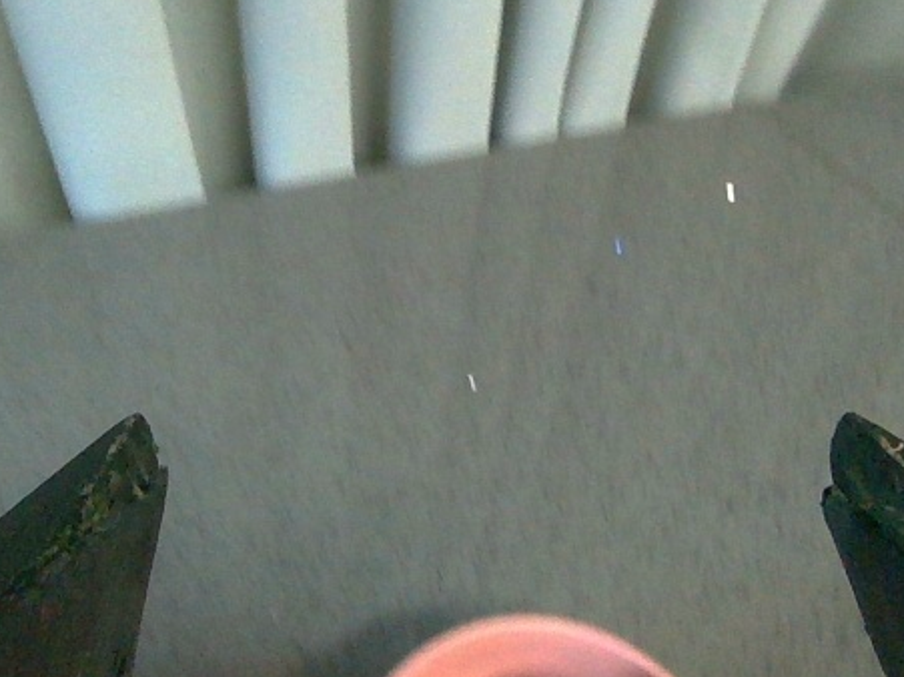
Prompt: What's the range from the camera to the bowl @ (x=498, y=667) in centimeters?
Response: about 28.3 centimetres

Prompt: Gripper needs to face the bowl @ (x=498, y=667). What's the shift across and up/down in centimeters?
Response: right: 2.4 centimetres / down: 19.9 centimetres

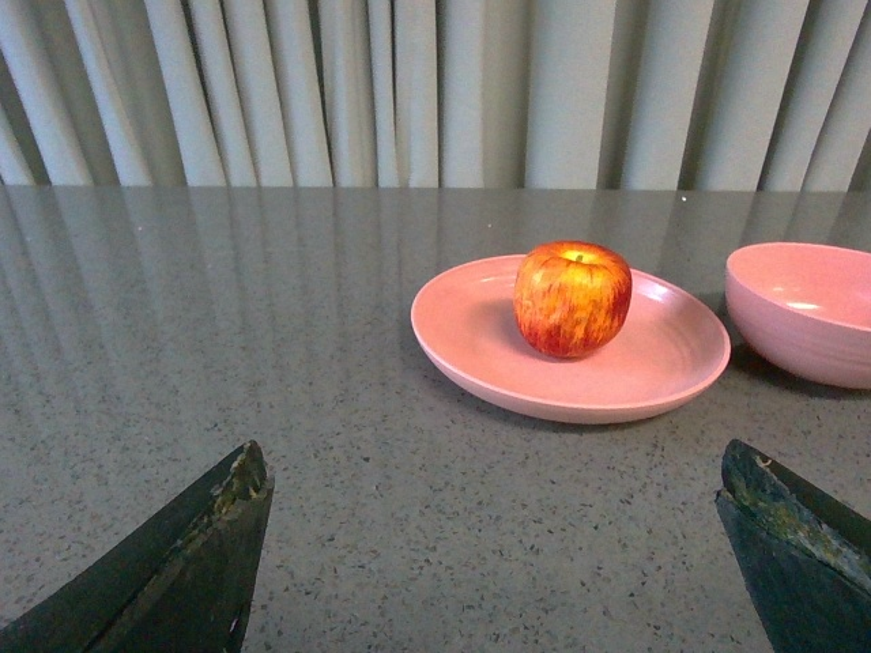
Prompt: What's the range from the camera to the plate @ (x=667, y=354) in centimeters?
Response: about 34.2 centimetres

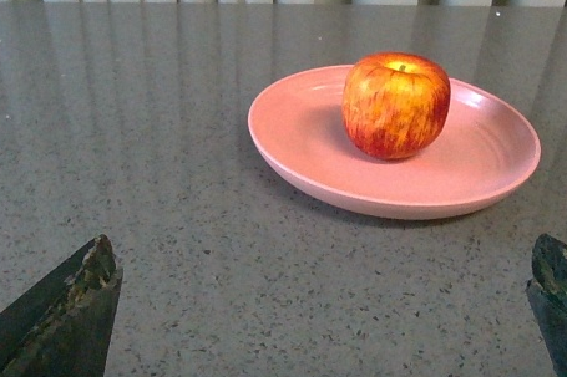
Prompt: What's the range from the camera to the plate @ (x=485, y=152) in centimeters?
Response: about 34.2 centimetres

